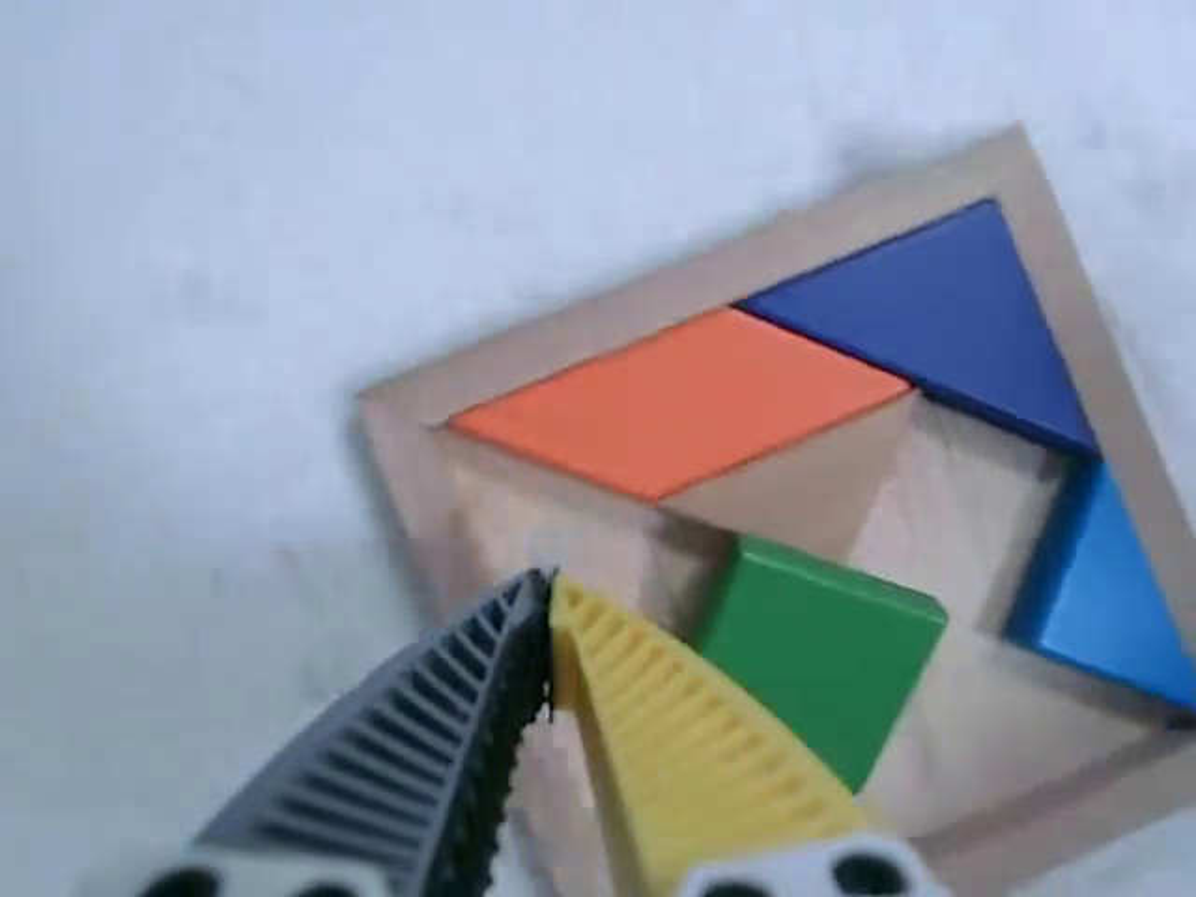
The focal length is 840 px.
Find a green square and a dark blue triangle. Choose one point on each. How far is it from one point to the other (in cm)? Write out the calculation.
Green square: pixel (823, 638), depth: about 13.4 cm
Dark blue triangle: pixel (935, 309), depth: about 13.9 cm
Difference across the image: about 5.7 cm
Depth difference = 13.9 - 13.4 = 0.5 cm
Total distance = sqrt(difference across the image^2 + depth difference^2) = sqrt(5.7^2 + 0.5^2) = 5.7 cm
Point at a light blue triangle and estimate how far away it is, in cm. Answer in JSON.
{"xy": [1103, 589], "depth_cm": 14.0}
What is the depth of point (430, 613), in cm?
14.8
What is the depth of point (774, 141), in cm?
15.5
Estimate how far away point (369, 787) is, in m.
0.083
